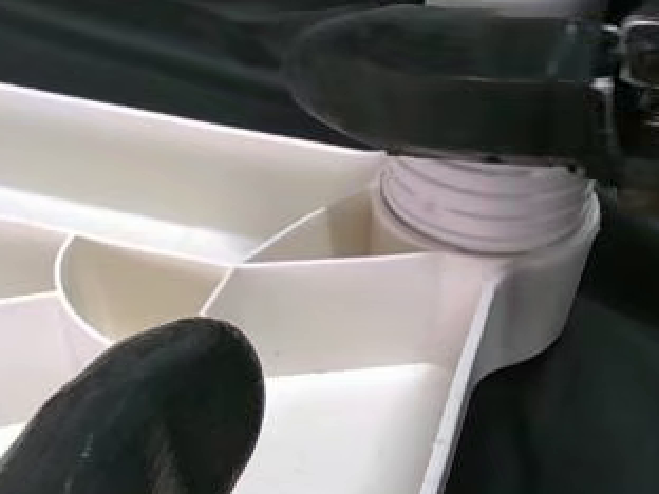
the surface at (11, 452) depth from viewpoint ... 69 mm.
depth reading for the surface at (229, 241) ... 235 mm.
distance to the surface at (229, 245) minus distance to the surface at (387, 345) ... 34 mm.
